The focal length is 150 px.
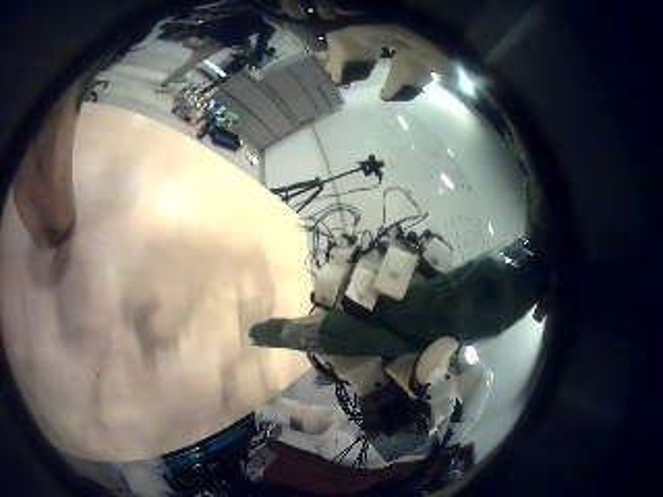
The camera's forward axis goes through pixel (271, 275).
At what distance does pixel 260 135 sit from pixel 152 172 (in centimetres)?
190.6

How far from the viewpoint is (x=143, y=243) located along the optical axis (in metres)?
0.193

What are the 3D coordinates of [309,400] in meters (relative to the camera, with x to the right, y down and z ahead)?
(0.312, 1.043, 1.046)

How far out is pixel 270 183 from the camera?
4.802 ft

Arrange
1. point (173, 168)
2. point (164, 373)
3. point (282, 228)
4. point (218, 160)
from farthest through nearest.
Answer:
1. point (282, 228)
2. point (218, 160)
3. point (173, 168)
4. point (164, 373)

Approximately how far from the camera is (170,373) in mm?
189

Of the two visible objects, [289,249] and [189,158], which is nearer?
[189,158]

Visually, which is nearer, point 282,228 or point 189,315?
point 189,315

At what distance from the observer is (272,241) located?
486mm

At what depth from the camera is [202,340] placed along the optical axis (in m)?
0.246

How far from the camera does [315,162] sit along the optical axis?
1169 mm

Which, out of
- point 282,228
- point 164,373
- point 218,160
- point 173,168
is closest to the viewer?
point 164,373

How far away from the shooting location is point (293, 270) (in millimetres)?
570

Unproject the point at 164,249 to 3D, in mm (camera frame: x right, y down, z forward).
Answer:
(-175, -43, 220)

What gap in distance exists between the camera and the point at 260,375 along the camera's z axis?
33.6cm

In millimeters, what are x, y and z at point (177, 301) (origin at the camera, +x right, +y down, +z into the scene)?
(-154, 42, 226)

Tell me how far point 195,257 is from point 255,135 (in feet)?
6.516

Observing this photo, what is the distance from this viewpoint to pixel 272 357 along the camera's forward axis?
0.386 metres

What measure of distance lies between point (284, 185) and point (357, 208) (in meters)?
0.735

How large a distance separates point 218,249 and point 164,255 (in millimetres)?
113

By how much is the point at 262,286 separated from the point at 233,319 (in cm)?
12.7

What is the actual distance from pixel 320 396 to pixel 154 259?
1.396 m

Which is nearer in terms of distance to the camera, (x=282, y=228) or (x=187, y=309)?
(x=187, y=309)
